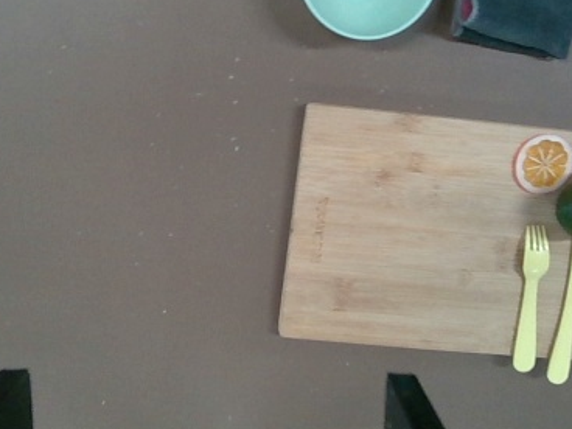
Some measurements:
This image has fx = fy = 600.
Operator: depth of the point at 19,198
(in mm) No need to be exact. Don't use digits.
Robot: Five hundred seventy-seven millimetres
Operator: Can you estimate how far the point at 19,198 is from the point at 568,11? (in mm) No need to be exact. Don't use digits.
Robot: Five hundred forty-six millimetres
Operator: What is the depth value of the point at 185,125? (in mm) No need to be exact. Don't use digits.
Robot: Five hundred sixty-eight millimetres
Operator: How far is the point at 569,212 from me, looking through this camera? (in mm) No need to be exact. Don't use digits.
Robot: Five hundred sixty-six millimetres
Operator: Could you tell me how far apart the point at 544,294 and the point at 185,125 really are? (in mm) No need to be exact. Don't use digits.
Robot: Three hundred ninety-seven millimetres
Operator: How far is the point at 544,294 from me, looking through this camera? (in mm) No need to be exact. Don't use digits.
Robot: Six hundred twenty-six millimetres
